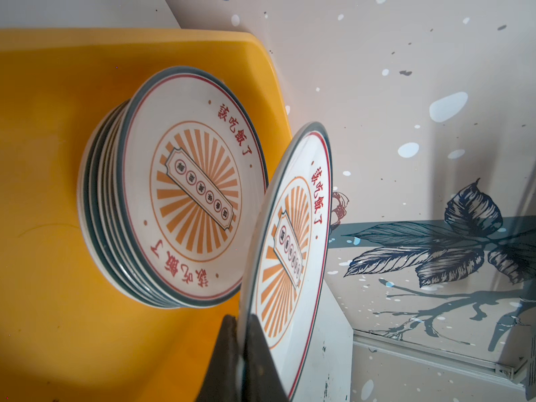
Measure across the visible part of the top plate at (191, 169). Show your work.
Physical span ≈ 16.3 cm
Edges: (158, 286), (215, 78)
Apparent span = √((215 - 158)² + (286 - 78)²) = 216 px
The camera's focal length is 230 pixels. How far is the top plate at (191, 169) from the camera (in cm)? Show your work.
Distance = focal length × physical span / apparent span = 230 × 16.3 / 216 = 17.4 cm
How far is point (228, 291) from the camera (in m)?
0.194
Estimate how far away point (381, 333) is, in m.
0.811
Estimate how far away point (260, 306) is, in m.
0.132
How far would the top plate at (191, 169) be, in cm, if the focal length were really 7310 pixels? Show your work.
Distance = focal length × physical span / apparent span = 7310 × 16.3 / 216 = 551.6 cm
